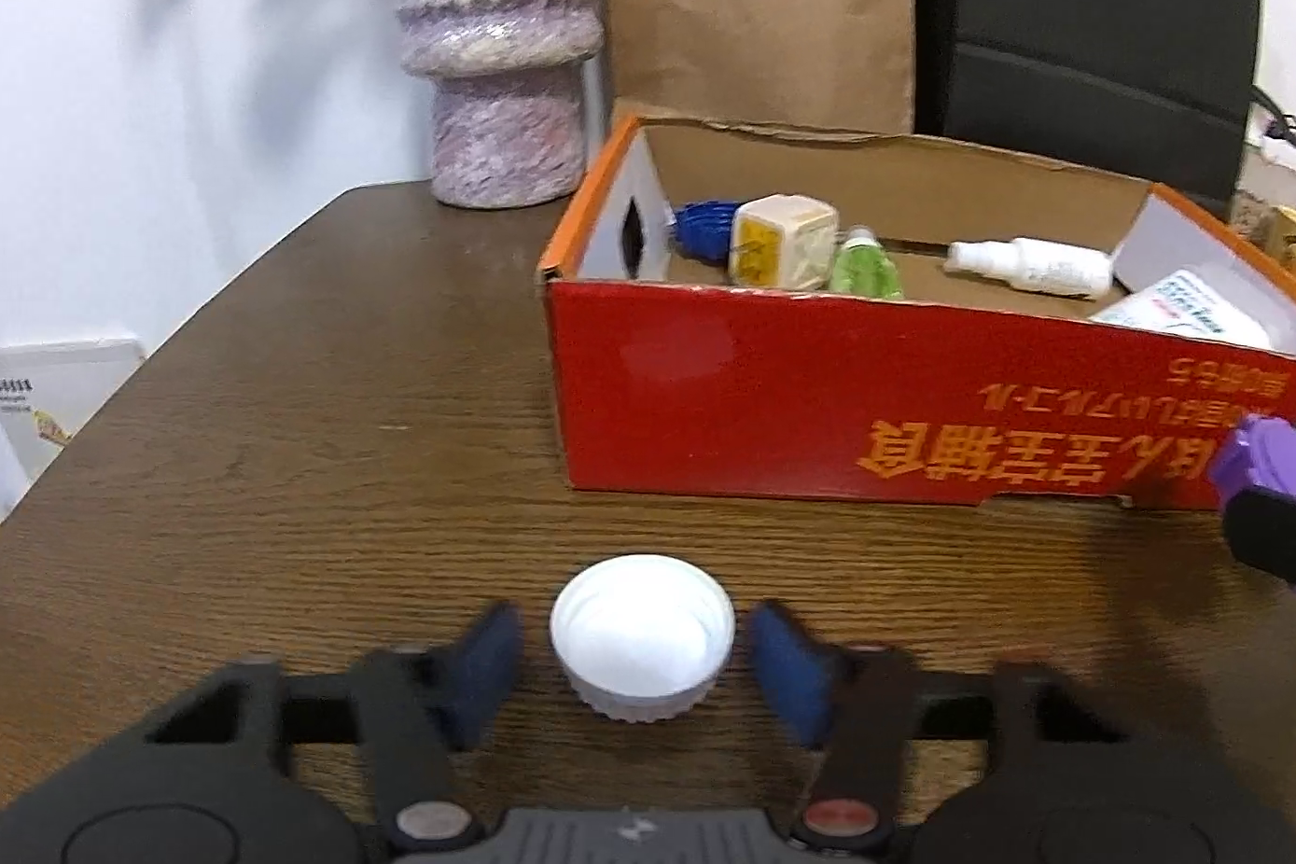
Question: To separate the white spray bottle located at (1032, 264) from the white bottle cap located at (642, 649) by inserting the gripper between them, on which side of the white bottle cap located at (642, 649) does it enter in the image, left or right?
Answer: right

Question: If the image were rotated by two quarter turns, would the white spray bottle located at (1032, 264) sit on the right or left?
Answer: left

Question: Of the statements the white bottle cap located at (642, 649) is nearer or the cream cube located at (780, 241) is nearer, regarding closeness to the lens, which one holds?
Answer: the white bottle cap is nearer

